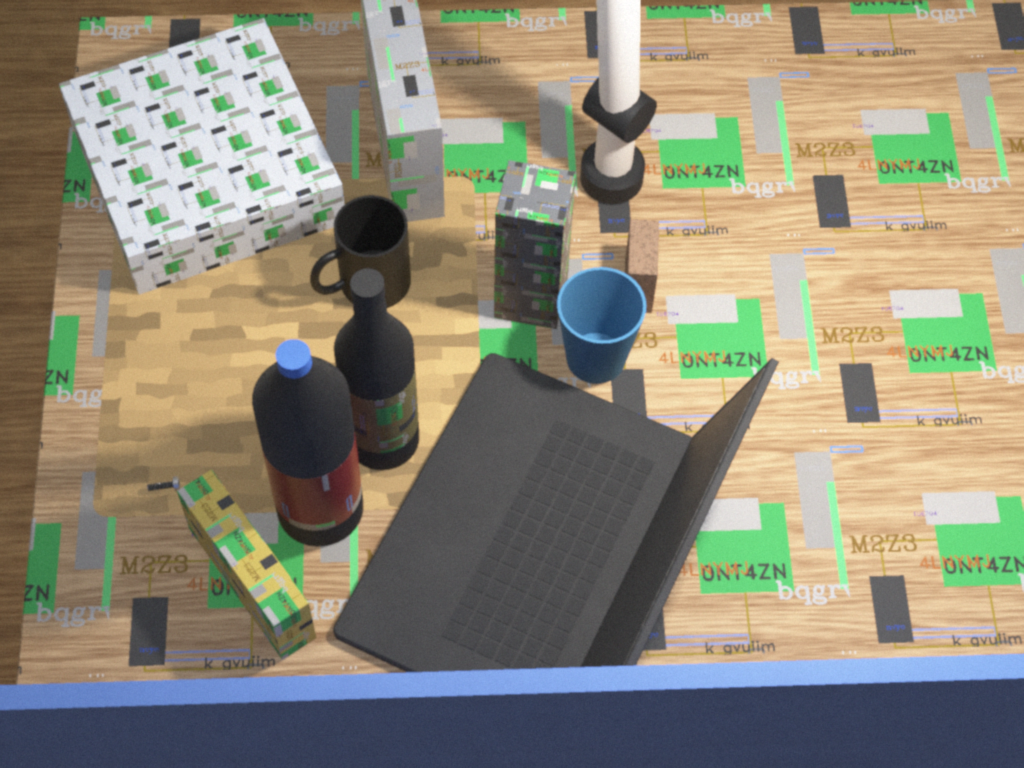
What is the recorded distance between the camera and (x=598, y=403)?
1915mm

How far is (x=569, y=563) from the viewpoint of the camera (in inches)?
71.92

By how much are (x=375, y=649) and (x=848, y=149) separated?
31.28 inches

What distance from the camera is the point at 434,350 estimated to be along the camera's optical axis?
6.418ft

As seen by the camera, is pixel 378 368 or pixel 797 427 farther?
pixel 797 427

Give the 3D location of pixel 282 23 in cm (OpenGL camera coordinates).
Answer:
(-26.9, 42.3, -216.7)

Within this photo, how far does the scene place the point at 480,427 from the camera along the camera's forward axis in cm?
190.0

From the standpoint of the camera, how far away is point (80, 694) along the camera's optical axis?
1.426 meters

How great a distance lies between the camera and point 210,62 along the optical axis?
2.042 m

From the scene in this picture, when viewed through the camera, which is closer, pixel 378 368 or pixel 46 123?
pixel 378 368

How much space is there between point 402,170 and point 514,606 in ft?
1.575

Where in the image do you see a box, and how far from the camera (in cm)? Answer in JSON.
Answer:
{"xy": [247, 564], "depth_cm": 173.6}

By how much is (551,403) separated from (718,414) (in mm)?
191

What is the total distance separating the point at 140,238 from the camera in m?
1.929

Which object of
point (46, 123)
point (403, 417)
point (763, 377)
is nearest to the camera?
point (763, 377)

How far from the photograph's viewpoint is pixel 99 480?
1877 millimetres

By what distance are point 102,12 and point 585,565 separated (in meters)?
1.815

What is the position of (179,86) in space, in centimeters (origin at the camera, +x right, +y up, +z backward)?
(-36.5, 32.6, -202.6)
